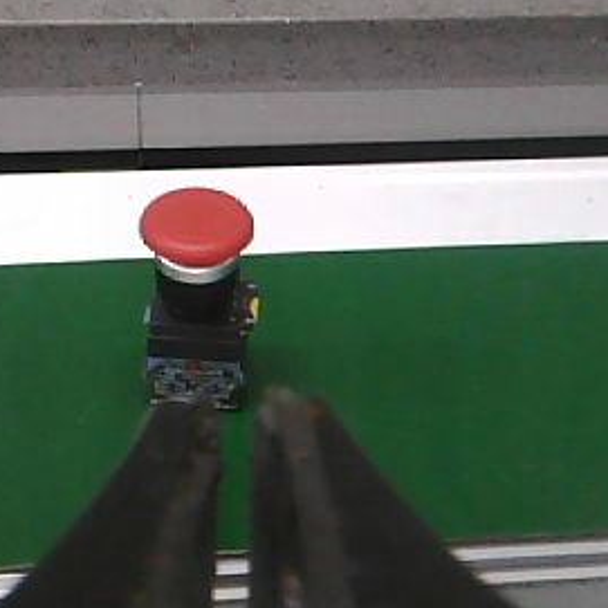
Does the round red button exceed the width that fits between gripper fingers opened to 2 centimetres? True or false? True.
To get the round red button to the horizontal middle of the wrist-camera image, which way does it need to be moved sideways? Right.
